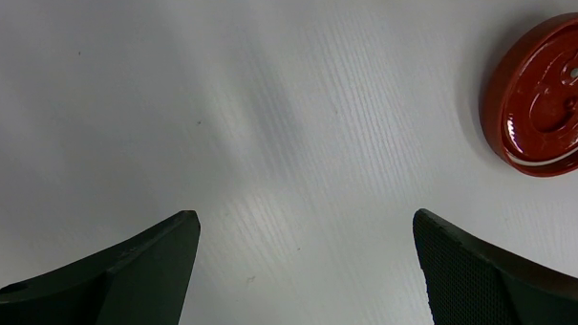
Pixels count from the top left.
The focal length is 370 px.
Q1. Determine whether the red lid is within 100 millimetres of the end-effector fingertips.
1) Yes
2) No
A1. 2

